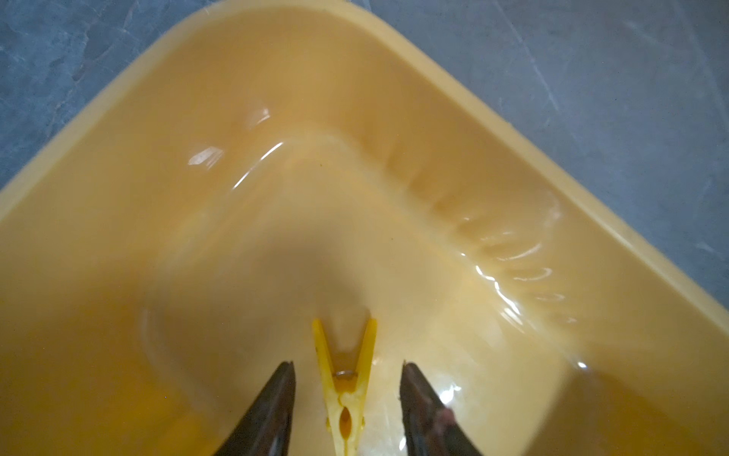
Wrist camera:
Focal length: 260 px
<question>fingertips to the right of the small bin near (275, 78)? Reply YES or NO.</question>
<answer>YES.</answer>
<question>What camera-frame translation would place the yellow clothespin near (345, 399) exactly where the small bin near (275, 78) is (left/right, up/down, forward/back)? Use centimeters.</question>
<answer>2.7cm left; 12.3cm up; 0.7cm back.</answer>
